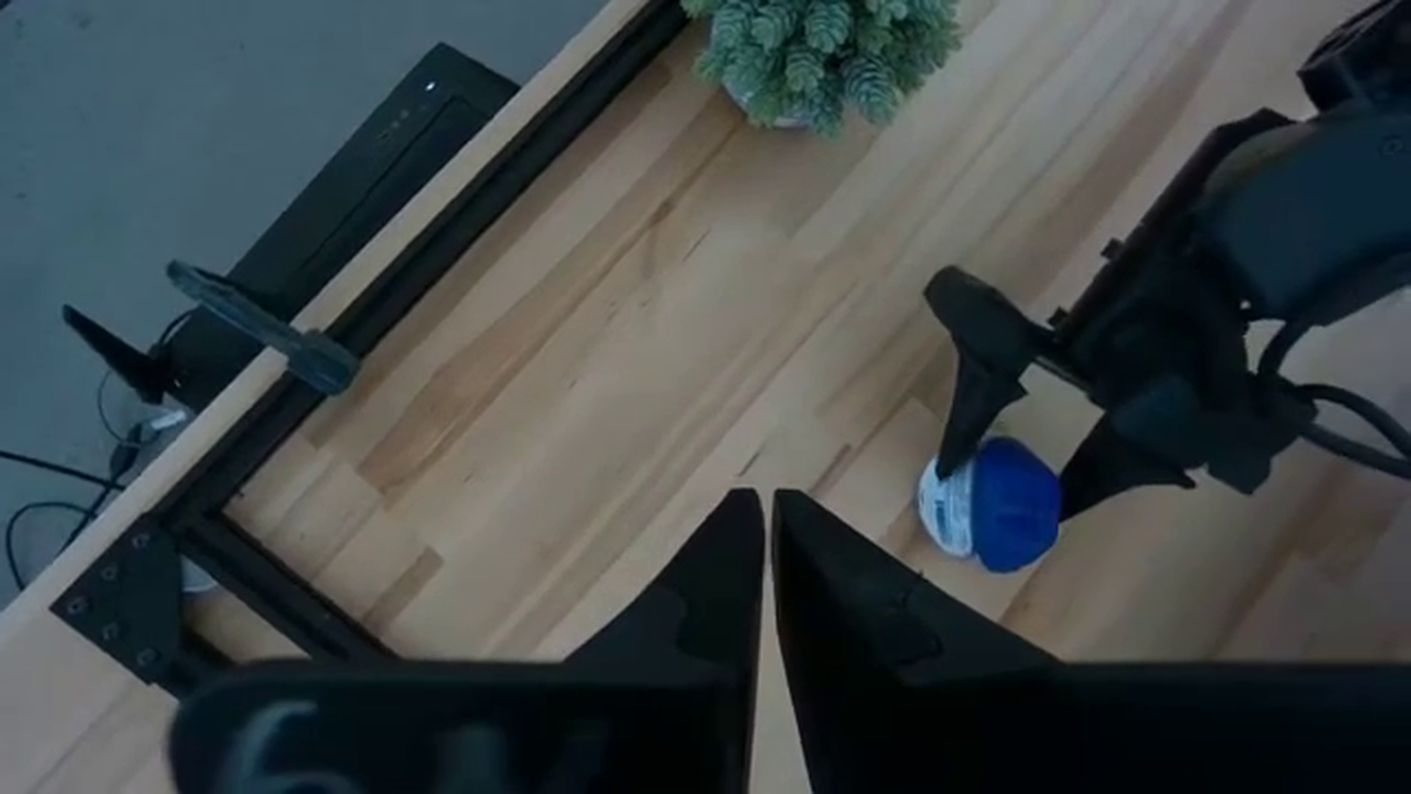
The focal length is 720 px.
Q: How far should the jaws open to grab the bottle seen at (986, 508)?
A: 0.074m
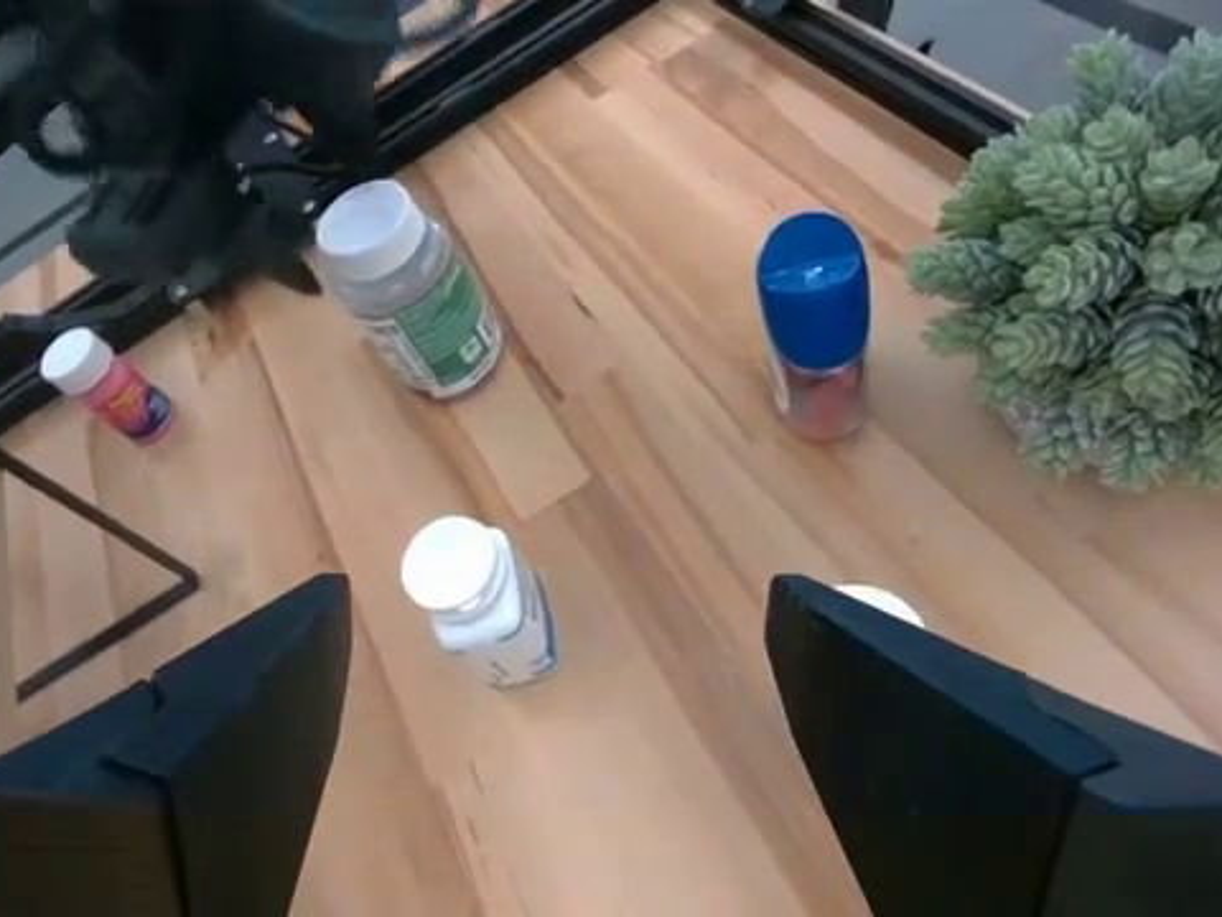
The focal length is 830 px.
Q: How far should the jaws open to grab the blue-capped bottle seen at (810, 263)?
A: 0.037m
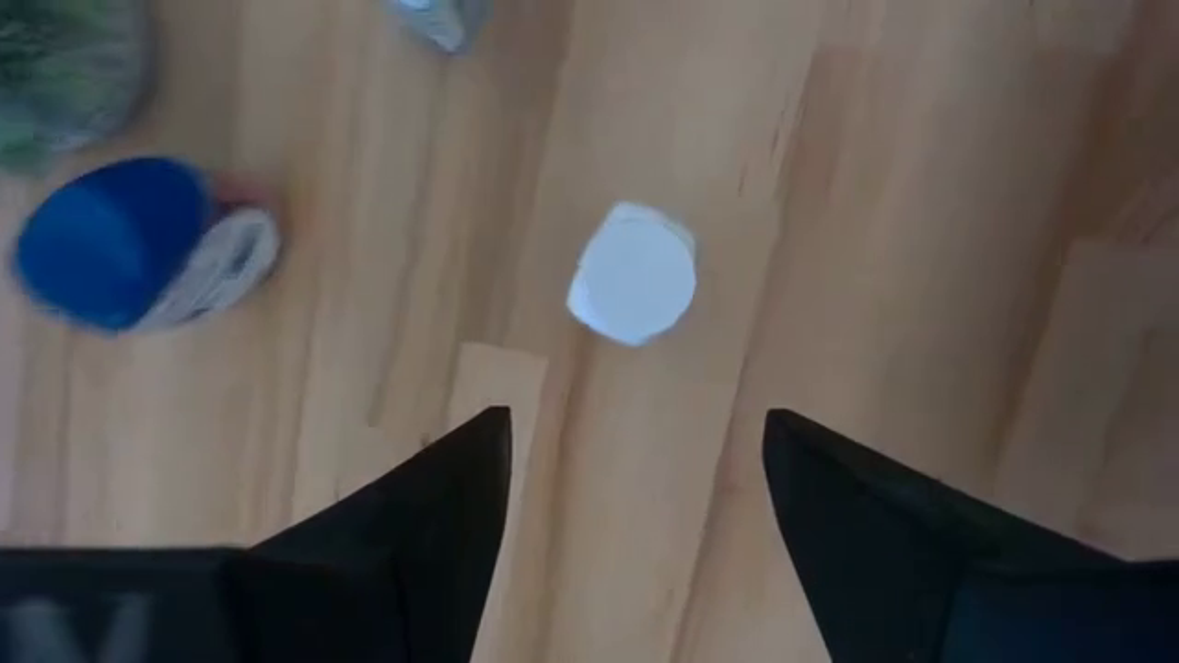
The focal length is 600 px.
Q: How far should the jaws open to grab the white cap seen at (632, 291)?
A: 0.038m
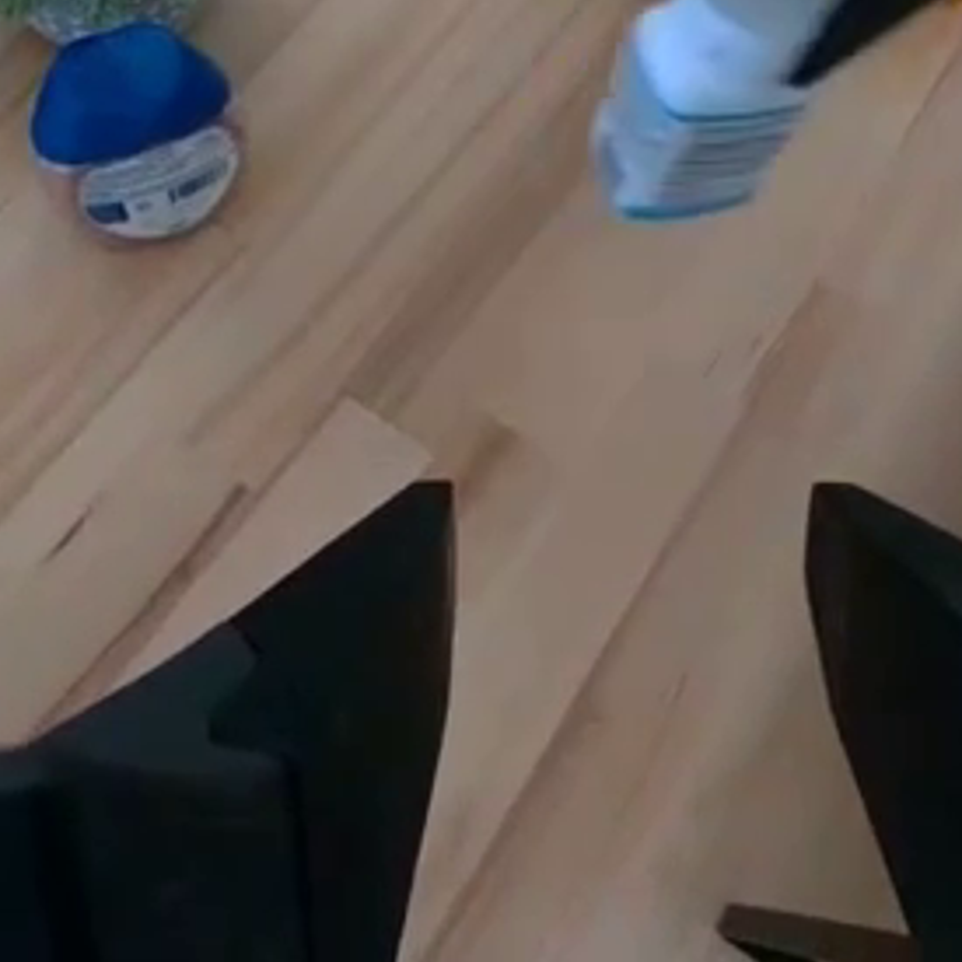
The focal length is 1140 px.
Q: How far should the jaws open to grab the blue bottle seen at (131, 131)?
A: 0.065m
